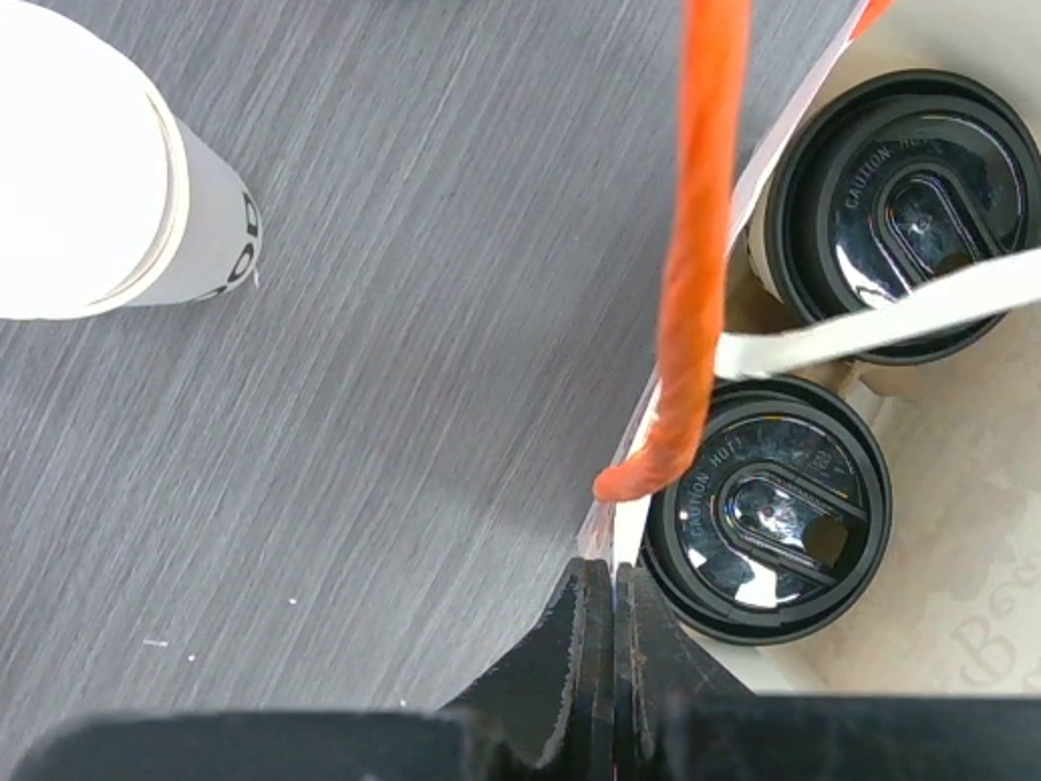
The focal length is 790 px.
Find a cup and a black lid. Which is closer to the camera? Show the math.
Cup: pixel (113, 212), depth ≈ 23.0 cm
Black lid: pixel (915, 182), depth ≈ 27.7 cm
Comparison: 23.0 < 27.7
Closer: cup
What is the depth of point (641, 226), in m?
0.37
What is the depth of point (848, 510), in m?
0.31
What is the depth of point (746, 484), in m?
0.31
